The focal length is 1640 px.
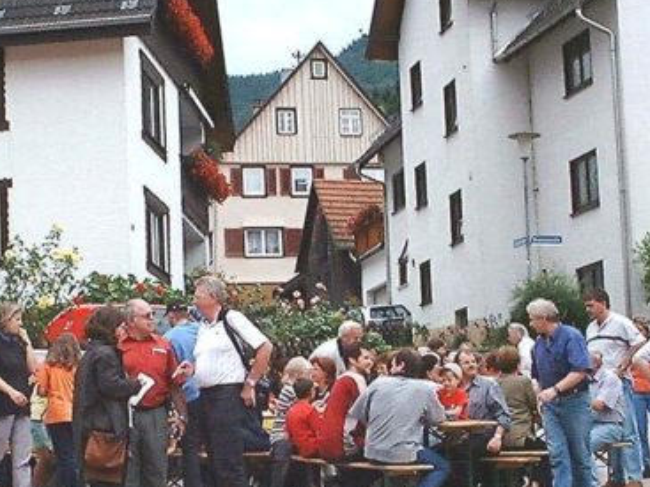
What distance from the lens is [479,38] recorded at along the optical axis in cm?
4206

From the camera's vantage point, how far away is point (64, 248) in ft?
97.7

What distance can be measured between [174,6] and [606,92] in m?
10.3

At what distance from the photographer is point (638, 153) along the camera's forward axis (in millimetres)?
36497

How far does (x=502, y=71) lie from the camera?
139ft

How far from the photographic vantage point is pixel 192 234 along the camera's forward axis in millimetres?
40202

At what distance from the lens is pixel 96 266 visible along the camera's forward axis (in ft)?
98.9

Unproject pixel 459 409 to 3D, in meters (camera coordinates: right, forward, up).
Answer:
(1.25, 15.20, -1.54)

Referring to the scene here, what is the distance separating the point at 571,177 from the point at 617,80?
371cm

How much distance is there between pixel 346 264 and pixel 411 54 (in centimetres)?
1932

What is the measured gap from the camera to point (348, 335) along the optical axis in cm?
1575

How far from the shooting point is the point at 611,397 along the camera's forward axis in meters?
16.0

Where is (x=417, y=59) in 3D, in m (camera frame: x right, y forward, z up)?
(2.62, 47.61, 5.24)

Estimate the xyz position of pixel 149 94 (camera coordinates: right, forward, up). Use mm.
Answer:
(-3511, 33064, 2961)

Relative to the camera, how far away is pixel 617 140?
36.6m
